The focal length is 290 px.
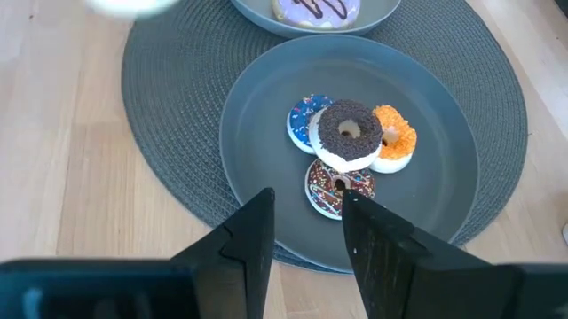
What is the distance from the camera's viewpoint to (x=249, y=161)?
21.6 cm

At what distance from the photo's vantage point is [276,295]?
0.612ft

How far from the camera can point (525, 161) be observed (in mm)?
251

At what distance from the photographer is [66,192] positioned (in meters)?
0.20

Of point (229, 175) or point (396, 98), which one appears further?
point (396, 98)

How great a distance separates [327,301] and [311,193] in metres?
0.07

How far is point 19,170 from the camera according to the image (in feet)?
0.66

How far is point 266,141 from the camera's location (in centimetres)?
22.6

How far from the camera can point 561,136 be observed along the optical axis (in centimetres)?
26.6

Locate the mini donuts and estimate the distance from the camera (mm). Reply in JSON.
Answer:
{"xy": [350, 152], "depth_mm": 184}

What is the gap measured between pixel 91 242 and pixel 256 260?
0.559 ft

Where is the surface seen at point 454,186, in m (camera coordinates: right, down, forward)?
(0.133, 0.021, 0.220)

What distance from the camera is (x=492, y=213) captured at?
226mm

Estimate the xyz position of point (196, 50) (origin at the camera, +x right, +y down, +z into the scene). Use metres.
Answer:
(-0.078, -0.098, 0.258)

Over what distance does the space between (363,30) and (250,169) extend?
0.17 m

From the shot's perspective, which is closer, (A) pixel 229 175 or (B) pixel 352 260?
(B) pixel 352 260

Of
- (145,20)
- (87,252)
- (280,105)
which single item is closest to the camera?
(87,252)

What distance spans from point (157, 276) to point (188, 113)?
213mm
